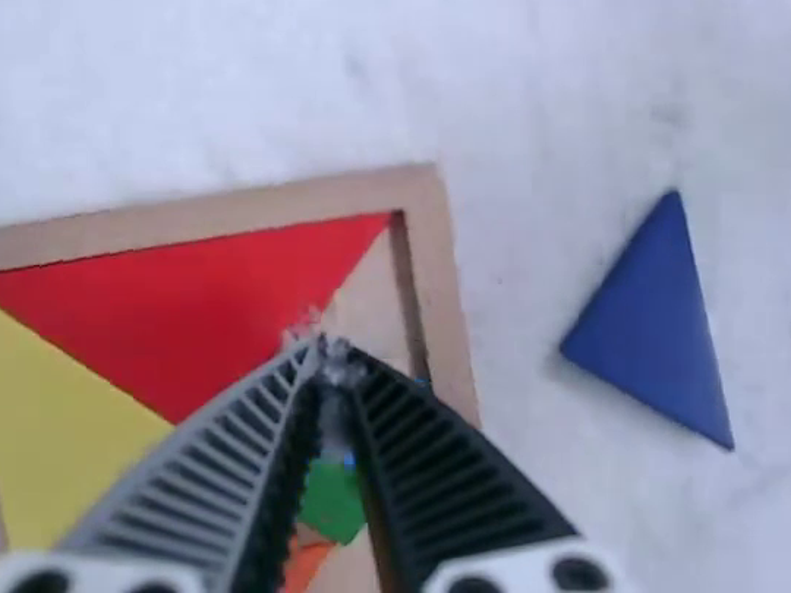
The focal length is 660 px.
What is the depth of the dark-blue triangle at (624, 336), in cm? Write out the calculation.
Actual size ≈ 3.3 cm
Edge pixels: (561, 350), (706, 319)
Apparent size = √((706 - 561)² + (350 - 319)²) = 148 px
Distance from the camera = focal length × actual size / apparent size = 660 × 3.3 / 148 = 14.7 cm
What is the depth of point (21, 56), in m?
0.153
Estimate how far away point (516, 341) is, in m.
0.159
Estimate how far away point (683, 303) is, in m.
0.151
